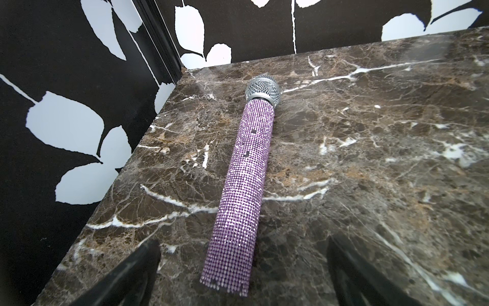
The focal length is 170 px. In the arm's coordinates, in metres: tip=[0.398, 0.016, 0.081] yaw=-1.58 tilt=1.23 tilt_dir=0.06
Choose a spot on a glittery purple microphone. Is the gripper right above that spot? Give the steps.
Glittery purple microphone: pixel (226, 272)
Going straight down, the gripper lands at: (252, 263)
Offset right in the picture ≈ -0.016 m
Offset up in the picture ≈ -0.006 m
Picture right, in the arm's axes = (cos(yaw), sin(yaw)) = (cos(-1.58), sin(-1.58)) = (-0.009, -1.000)
Picture up, in the arm's axes = (-sin(yaw), cos(yaw)) = (1.000, -0.009)
Move = offset right × picture right + offset up × picture up = -0.016 × (-0.009, -1.000) + (-0.006) × (1.000, -0.009) = (-0.006, 0.016) m
New position = tip + move = (0.398, 0.016) + (-0.006, 0.016) = (0.392, 0.032) m
Distance to move = √((-0.006)² + 0.016²) = 0.017 m
Lined up (within 0.02 m)? 0.017 < 0.02, so yes
